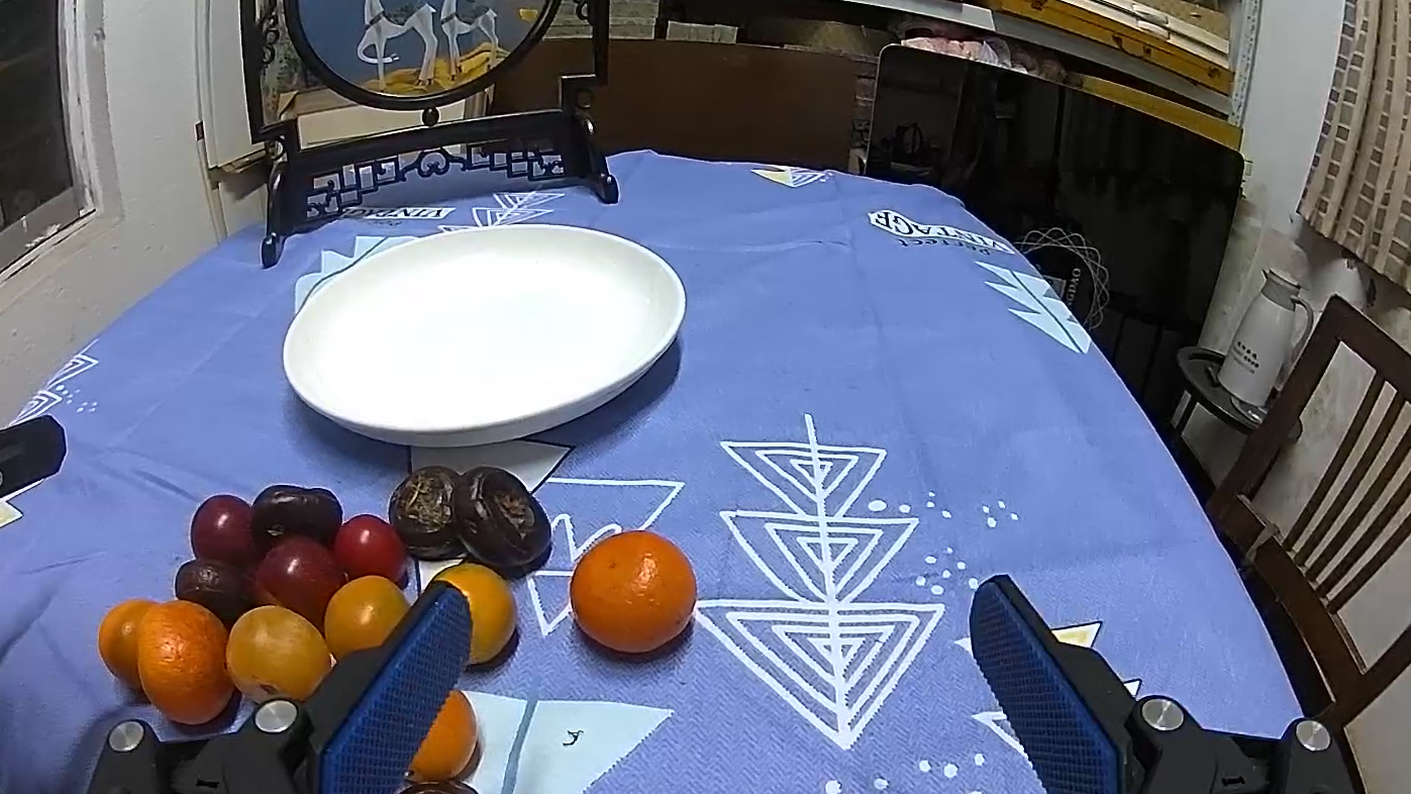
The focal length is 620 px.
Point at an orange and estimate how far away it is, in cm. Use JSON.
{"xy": [632, 589], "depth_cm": 20.1}
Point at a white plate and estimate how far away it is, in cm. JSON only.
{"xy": [481, 334], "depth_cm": 38.0}
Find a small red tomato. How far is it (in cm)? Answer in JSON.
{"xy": [369, 549], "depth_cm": 21.2}
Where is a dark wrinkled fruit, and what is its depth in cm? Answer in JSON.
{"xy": [504, 525], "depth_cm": 23.1}
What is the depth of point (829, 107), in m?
1.222
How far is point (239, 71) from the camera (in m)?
1.050
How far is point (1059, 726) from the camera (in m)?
0.072
